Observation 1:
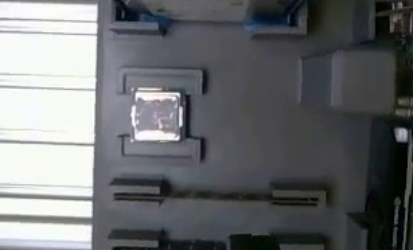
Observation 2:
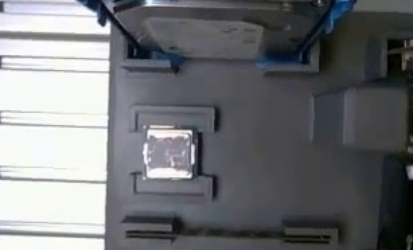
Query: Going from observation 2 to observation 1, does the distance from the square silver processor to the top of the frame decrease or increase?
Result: decrease
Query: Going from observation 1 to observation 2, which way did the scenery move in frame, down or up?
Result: down
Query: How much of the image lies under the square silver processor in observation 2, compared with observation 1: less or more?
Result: less
